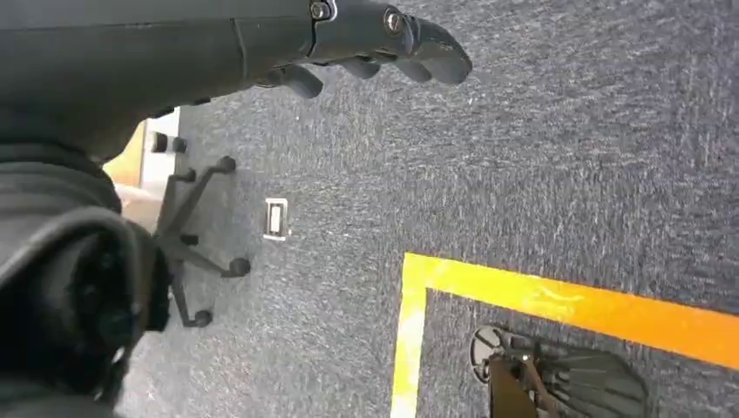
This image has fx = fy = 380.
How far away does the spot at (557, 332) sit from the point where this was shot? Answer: 51.2 cm
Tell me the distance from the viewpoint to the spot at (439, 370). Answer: 64.8 cm
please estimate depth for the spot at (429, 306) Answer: 66.5 cm
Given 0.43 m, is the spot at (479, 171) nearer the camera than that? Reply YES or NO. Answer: NO
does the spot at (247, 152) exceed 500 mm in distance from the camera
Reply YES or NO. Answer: YES
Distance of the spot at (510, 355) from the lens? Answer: 52.6 cm
